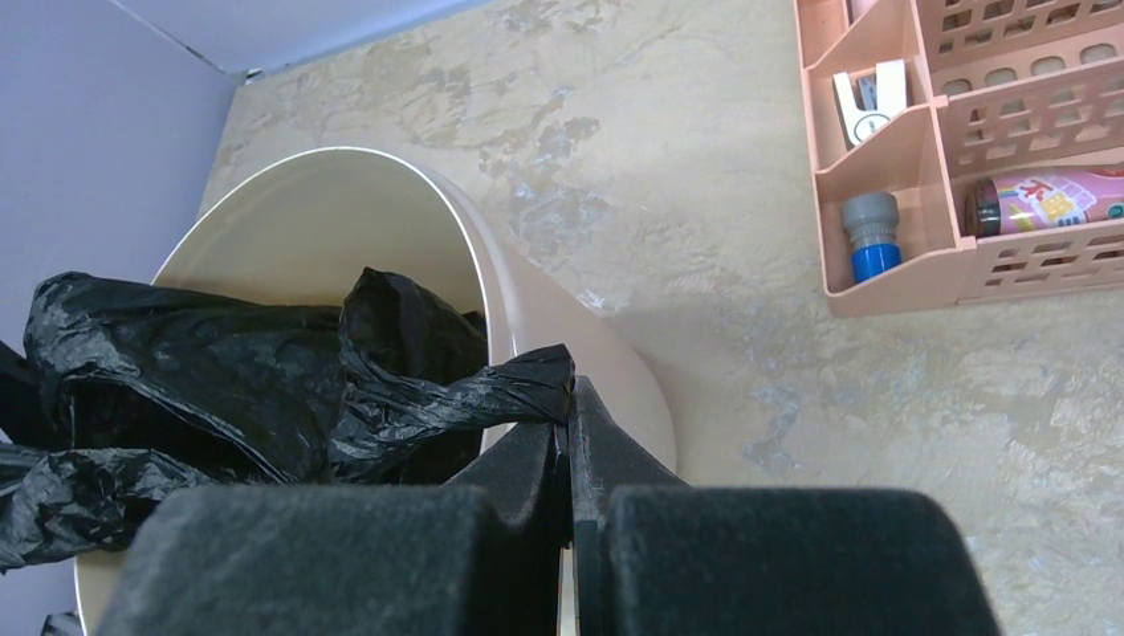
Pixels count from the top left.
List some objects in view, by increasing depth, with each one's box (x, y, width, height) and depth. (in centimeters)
1. pink plastic basket: [795, 0, 329, 315]; 28.0 cm
2. white trash can: [76, 147, 600, 486]; 29.2 cm
3. pink bottle: [964, 166, 160, 71]; 29.3 cm
4. white plastic clip: [834, 60, 74, 87]; 34.1 cm
5. blue and gray bottle: [842, 192, 61, 92]; 34.6 cm

